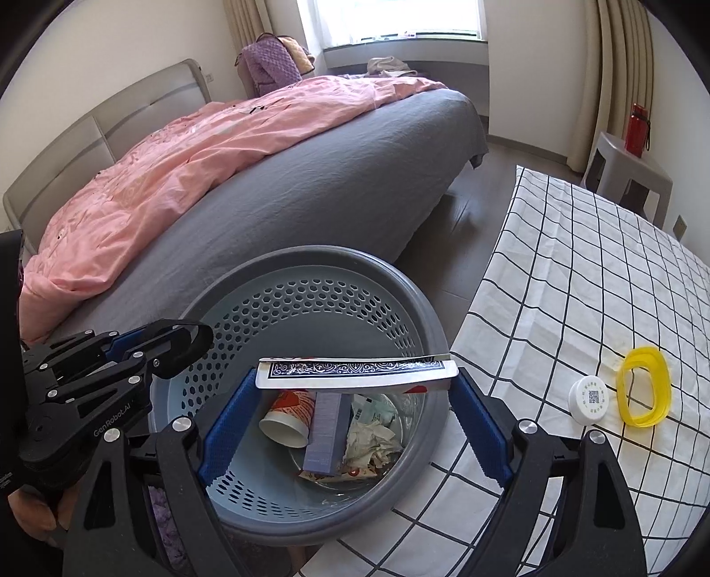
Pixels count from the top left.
**How far apart, point to point, are the blue patterned playing card at (355, 373) and the purple-grey box at (326, 433) in cm? A rough figure will do.**
27

**Which is farther out, the purple-grey box at (326, 433) or the blue patterned playing card at (355, 373)?**
purple-grey box

**what is distance of the paper cup at (286, 422) to the camera
Use cm. A rough figure will do.**
32

